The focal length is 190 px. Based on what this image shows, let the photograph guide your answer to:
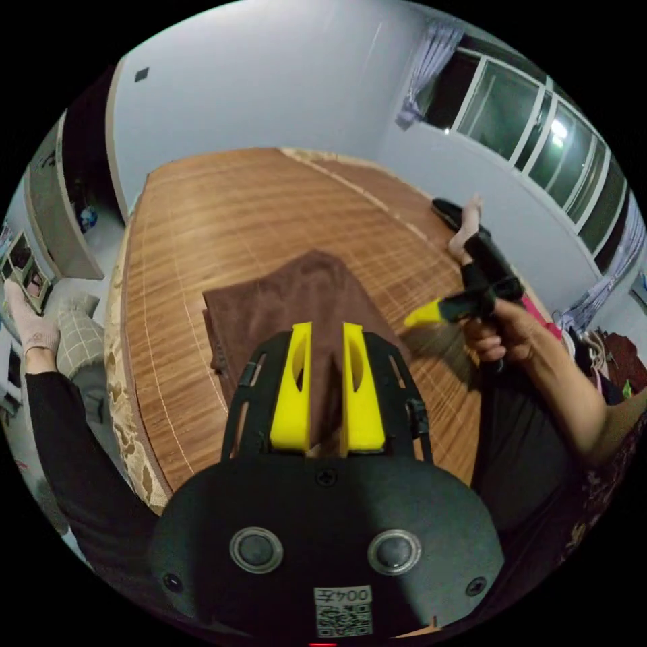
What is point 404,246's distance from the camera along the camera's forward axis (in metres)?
0.50

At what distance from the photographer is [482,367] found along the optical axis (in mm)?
346

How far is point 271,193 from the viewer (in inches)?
19.95

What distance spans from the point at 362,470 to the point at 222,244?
1.420 ft

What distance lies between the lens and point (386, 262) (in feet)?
1.43

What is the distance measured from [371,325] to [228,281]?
0.25m

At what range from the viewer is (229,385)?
20.6 cm

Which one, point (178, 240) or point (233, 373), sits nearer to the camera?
point (233, 373)

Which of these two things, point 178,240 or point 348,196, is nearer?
point 178,240

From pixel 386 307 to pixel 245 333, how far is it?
10.14 inches

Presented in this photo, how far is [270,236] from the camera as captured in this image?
0.39m

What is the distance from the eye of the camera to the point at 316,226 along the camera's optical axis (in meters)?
0.45

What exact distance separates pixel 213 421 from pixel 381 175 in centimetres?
150.6

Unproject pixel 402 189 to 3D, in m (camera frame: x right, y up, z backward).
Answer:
(0.469, 0.855, -0.923)

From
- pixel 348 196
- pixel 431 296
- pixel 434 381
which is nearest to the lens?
pixel 434 381

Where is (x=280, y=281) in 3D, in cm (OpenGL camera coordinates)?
(-7.3, 7.8, -29.7)

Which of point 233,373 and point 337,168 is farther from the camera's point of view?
point 337,168

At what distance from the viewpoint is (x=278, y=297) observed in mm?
281

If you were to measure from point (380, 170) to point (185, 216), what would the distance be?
4.639 feet

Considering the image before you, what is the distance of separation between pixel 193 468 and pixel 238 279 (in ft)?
0.96

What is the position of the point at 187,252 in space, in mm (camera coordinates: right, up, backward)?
(-283, 158, -309)

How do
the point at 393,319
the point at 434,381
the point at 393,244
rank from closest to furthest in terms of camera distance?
the point at 434,381, the point at 393,319, the point at 393,244

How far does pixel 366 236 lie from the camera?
476mm
